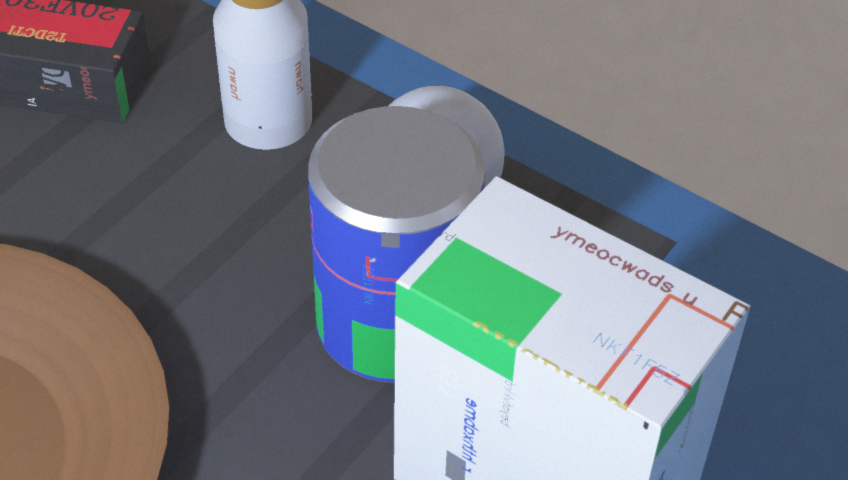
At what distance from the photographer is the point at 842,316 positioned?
0.715 m

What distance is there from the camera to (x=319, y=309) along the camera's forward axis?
67.5cm

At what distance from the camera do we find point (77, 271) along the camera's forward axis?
69.2 cm

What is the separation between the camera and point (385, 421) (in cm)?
66.9

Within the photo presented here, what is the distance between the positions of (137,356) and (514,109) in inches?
10.12

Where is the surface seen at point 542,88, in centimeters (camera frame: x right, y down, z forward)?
(16.5, -21.1, 208.7)

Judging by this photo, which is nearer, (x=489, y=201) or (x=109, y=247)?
(x=489, y=201)

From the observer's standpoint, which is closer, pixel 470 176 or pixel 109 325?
pixel 470 176

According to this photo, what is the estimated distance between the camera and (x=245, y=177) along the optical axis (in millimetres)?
767

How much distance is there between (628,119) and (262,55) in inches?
53.80

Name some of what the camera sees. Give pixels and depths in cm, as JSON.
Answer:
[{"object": "can", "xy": [381, 221], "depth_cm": 60.2}]

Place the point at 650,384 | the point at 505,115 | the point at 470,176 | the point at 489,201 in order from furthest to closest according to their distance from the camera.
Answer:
the point at 505,115 > the point at 470,176 > the point at 489,201 > the point at 650,384

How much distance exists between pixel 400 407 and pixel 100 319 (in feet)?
0.597

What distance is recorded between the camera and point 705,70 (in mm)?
2119

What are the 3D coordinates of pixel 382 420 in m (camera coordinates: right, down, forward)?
(-0.019, 0.081, 0.669)

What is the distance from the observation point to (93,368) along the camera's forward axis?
67.0 cm

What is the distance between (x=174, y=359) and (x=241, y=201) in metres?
0.103

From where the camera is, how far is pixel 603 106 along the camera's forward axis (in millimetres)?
2065
